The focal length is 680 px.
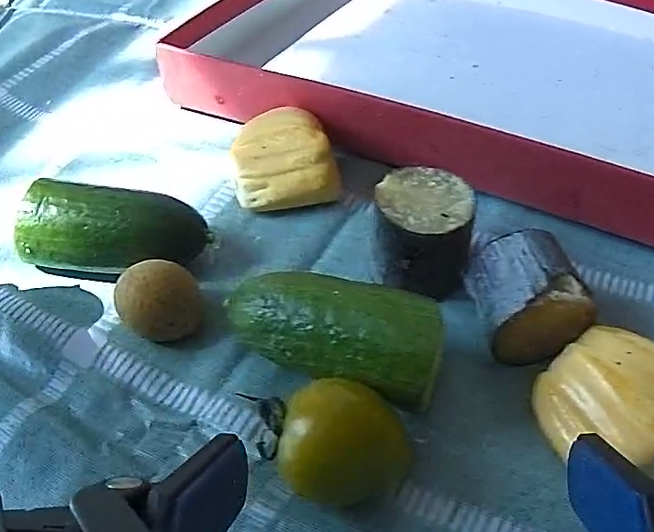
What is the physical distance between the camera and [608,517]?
0.324ft

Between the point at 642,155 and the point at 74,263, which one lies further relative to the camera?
the point at 642,155

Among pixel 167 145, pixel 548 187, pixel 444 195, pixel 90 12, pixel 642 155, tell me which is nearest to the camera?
pixel 444 195

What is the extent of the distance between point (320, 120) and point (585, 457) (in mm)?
200

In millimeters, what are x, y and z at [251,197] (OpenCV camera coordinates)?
(-29, -26, 264)

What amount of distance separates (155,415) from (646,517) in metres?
0.157

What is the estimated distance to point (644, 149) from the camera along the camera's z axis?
0.281 metres

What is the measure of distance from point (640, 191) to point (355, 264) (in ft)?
0.346

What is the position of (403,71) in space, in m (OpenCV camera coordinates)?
(0.037, -0.098, 0.334)

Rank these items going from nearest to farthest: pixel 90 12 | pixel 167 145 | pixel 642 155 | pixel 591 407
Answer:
pixel 591 407 → pixel 642 155 → pixel 167 145 → pixel 90 12

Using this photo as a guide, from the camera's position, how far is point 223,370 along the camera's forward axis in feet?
0.716

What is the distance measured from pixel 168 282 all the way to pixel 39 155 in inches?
5.61

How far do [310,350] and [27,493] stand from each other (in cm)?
9.7

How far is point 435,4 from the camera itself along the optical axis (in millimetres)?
390

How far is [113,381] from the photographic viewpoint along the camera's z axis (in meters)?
0.216

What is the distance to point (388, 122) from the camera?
263mm

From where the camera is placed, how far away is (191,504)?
4.05 inches

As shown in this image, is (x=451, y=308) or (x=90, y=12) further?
(x=90, y=12)

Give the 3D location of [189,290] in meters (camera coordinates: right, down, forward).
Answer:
(-0.045, 0.008, 0.222)

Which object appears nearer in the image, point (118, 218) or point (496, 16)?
point (118, 218)

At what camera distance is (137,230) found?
0.235m

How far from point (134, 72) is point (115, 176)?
93 mm

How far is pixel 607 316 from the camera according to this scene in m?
0.221
